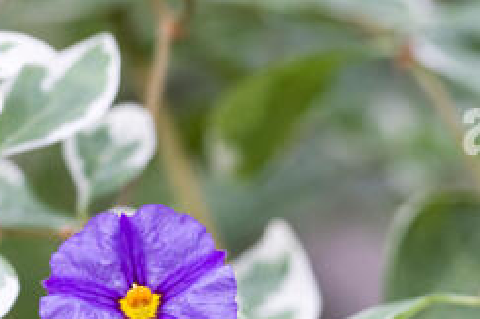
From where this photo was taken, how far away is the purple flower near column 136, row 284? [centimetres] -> roughly 23.0 cm
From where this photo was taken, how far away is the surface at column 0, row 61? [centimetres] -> roughly 24.5 cm
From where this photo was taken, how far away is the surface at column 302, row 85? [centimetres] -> roughly 33.4 cm
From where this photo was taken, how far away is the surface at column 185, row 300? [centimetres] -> roughly 22.7 cm
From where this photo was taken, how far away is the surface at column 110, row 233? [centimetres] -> roughly 22.6 cm
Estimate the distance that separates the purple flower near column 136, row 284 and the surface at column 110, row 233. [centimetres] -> roughly 0.8 cm
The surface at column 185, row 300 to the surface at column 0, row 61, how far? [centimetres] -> roughly 4.6 cm
